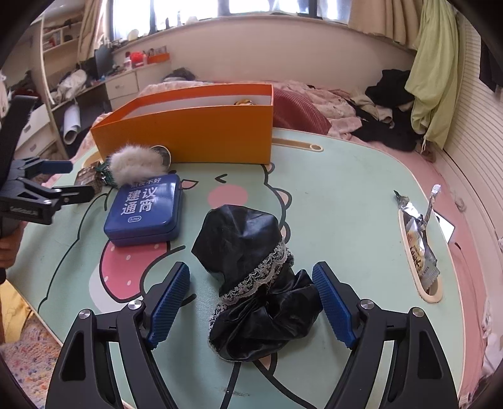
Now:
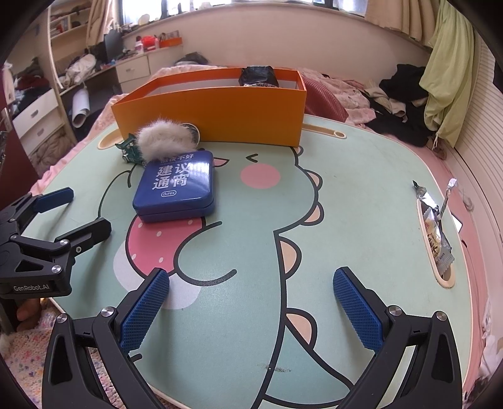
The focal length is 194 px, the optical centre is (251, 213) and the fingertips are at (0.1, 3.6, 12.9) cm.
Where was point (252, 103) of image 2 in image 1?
[219, 122]
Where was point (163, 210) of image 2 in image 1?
[130, 234]
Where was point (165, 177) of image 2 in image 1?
[133, 203]
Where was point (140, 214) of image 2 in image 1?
[110, 238]
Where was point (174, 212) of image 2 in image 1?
[141, 237]
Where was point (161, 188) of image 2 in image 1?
[128, 213]
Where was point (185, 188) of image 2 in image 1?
[150, 213]
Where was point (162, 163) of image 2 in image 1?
[132, 188]
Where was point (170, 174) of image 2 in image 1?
[138, 199]
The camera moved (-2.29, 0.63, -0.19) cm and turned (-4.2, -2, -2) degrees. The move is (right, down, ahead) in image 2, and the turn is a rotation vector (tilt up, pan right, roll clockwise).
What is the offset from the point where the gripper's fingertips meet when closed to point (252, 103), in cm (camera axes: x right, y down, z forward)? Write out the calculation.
In image 1: (219, 122)
Lens distortion: too large to triangulate
Depth by eye ≈ 16.7 cm
Right of the camera ≈ 0.1 cm
Down from the camera ≈ -10.7 cm
Offset = (right, down, depth) - fingertips = (0.1, -10.7, 16.7) - (0.1, 3.6, 12.9) = (0.0, -14.3, 3.8) cm
Between the fingers? no
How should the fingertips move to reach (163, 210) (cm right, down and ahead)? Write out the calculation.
In image 1: (130, 234)
Lens distortion: too large to triangulate
Depth by eye ≈ 13.1 cm
Right of the camera ≈ -6.5 cm
Down from the camera ≈ -0.3 cm
Offset = (right, down, depth) - fingertips = (-6.5, -0.3, 13.1) - (0.1, 3.6, 12.9) = (-6.6, -3.9, 0.2) cm
Between the fingers? no
